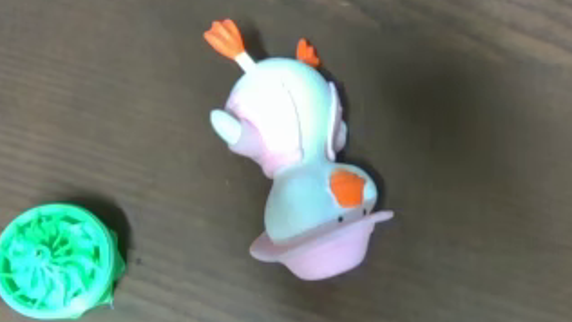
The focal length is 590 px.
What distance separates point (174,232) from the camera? It's roughly 12.0 in from the lens.
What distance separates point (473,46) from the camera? It's roughly 12.9 in from the lens.
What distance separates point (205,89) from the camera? It's roughly 12.9 in from the lens.
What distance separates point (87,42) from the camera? It's roughly 13.4 in from the lens.
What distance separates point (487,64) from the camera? It's roughly 12.8 in from the lens.
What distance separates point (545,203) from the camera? It's roughly 11.7 in from the lens.
